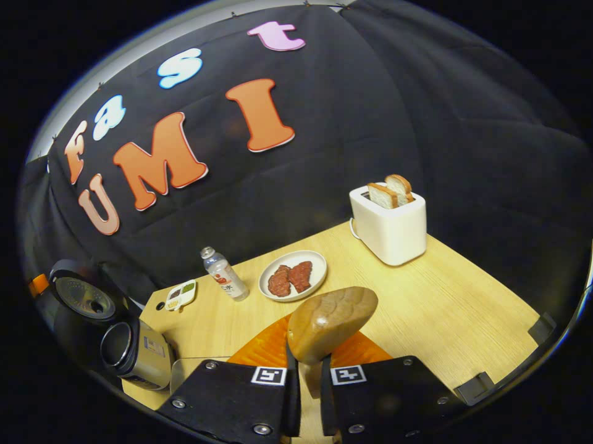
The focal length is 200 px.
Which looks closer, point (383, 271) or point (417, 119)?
point (383, 271)

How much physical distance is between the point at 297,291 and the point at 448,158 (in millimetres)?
710

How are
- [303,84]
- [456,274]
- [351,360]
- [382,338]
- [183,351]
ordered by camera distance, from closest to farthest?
1. [351,360]
2. [382,338]
3. [456,274]
4. [183,351]
5. [303,84]

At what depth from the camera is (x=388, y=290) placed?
378 millimetres

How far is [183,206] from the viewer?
0.646 metres

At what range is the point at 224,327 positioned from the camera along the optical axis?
0.440 metres

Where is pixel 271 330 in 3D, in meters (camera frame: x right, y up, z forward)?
(-0.017, -0.077, 0.107)

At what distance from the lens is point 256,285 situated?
1.868 ft

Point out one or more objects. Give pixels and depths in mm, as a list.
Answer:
- brown wooden spoon (333, 320): 73 mm

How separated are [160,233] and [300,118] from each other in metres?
0.731

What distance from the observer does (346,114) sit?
581mm

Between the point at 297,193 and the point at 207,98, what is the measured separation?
1.674 feet

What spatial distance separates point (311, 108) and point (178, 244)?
77.1cm

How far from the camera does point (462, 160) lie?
0.460 m

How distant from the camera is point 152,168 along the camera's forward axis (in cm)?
55.7

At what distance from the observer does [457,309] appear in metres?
0.246

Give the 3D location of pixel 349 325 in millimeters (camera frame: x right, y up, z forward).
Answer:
(23, -51, 73)
